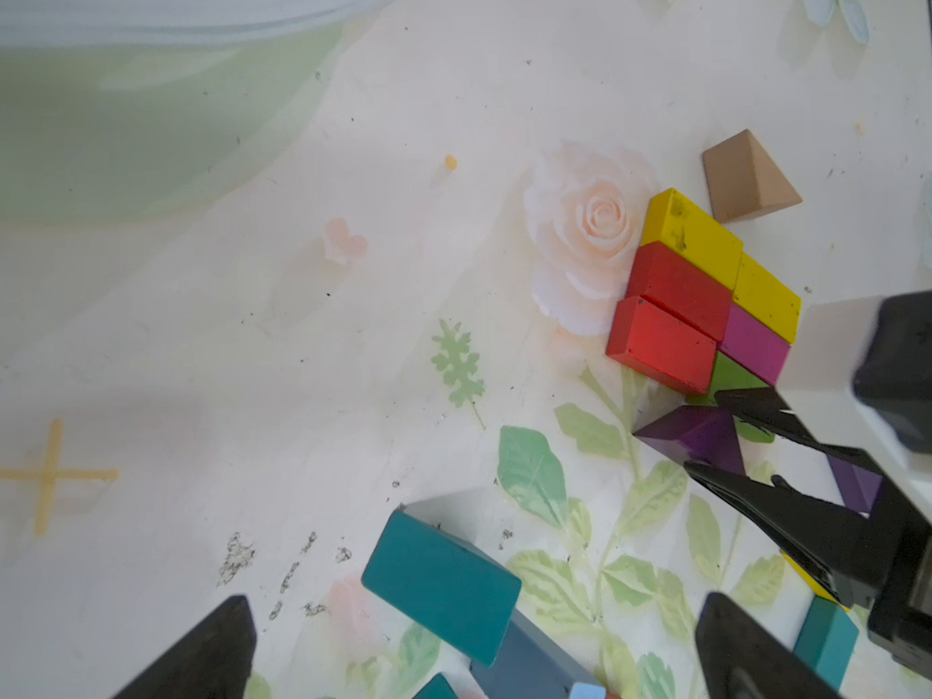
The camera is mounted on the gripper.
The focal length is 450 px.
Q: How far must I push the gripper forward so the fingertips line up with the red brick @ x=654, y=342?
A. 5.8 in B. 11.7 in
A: A
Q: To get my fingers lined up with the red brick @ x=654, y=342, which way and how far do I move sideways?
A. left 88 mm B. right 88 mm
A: B
